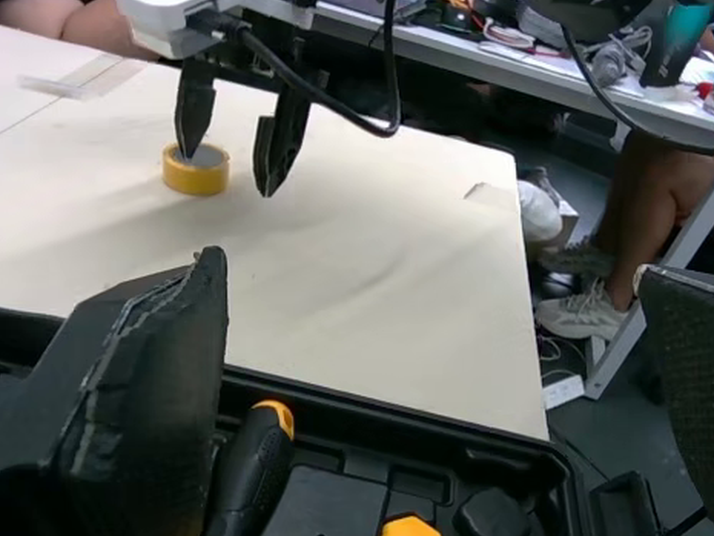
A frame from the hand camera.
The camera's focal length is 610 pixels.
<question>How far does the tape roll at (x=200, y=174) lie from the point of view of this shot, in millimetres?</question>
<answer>407 millimetres.</answer>
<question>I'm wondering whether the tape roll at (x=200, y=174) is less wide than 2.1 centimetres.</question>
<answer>Nope.</answer>
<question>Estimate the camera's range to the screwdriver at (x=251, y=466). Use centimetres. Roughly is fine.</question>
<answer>22 centimetres.</answer>
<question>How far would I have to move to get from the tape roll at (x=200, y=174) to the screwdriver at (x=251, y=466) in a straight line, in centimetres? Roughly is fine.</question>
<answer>25 centimetres.</answer>
